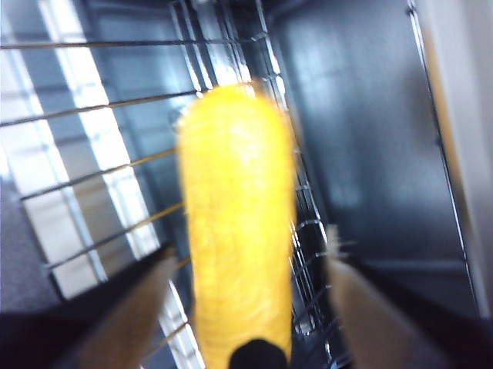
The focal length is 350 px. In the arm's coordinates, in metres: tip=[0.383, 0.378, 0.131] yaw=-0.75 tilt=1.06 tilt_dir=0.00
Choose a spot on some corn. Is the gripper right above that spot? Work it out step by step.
Corn: at (239, 231)
Going straight down, the gripper lands at: (252, 250)
Offset right in the image ~ -0.007 m
Offset up in the image ~ 0.006 m
Image right, in the arm's axes = (cos(yaw), sin(yaw)) = (cos(-0.75), sin(-0.75)) = (0.732, -0.682)
Image up, in the arm's axes = (-sin(yaw), cos(yaw)) = (0.682, 0.732)
Move = offset right * image right + offset up * image up = -0.007 * (0.732, -0.682) + 0.006 * (0.682, 0.732) = (-0.001, 0.009) m
New position = tip + move = (0.383, 0.378) + (-0.001, 0.009) = (0.382, 0.387) m
Length of the move = sqrt((-0.001)**2 + 0.009**2) = 0.009 m
Lined up (within 0.02 m)? 0.009 < 0.02, so yes
